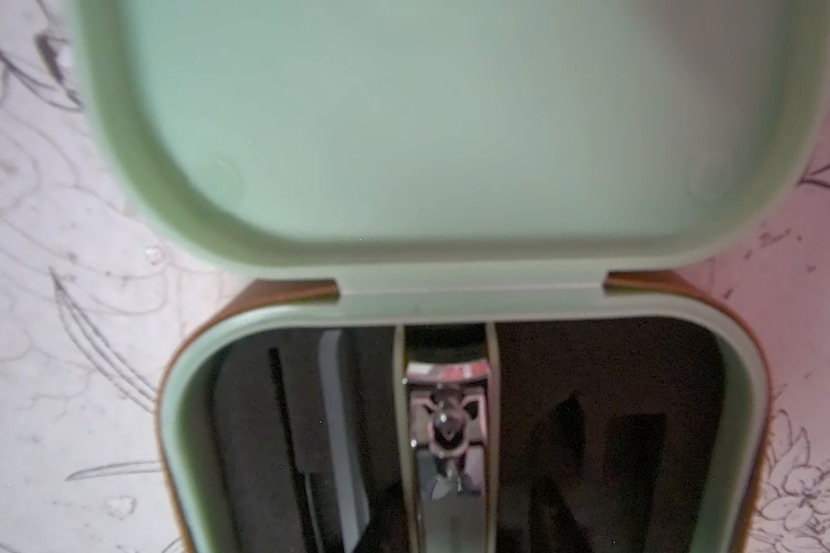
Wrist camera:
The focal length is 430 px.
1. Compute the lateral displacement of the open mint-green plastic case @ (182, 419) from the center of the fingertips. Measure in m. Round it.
left by 0.05 m
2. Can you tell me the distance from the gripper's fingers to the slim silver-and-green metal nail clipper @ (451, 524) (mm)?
about 12 mm
